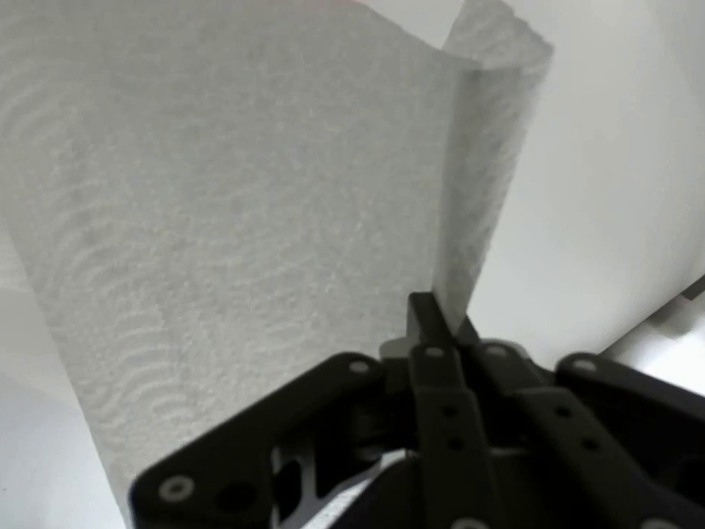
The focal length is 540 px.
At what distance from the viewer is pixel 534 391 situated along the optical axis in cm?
10.5

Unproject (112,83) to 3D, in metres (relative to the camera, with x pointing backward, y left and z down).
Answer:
(-0.196, 0.088, -0.066)

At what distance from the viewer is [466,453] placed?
0.283 feet

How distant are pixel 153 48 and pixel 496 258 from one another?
0.261 metres

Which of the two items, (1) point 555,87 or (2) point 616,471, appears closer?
(2) point 616,471

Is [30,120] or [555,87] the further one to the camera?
[555,87]

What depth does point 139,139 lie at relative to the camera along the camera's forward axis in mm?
205

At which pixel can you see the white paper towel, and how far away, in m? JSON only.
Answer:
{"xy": [232, 184], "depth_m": 0.218}

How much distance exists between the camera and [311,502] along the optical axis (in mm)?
105

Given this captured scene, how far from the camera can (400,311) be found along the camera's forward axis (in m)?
0.225

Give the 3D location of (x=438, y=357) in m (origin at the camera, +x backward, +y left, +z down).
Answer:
(-0.125, -0.020, 0.021)

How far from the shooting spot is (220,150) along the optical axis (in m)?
0.213

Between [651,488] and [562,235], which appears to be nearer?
[651,488]

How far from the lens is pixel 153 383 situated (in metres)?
0.240

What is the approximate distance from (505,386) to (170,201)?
156 mm

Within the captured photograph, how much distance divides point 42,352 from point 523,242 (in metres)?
0.303

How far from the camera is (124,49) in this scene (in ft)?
0.632

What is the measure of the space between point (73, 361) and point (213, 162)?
115mm
